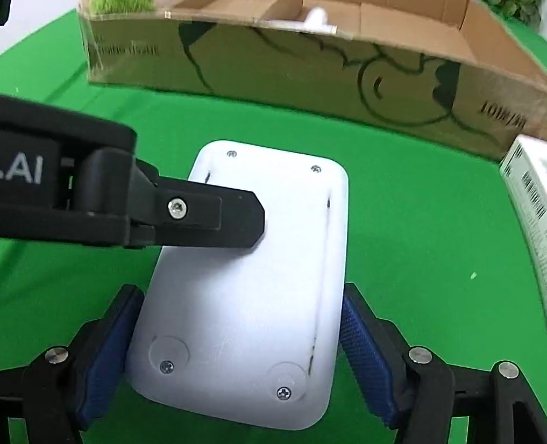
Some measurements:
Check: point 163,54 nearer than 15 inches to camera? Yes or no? yes
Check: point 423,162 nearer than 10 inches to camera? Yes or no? yes
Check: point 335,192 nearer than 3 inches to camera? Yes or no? no
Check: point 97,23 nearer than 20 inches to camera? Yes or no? yes
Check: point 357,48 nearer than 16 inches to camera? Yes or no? yes
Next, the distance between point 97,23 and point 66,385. ~260 millimetres
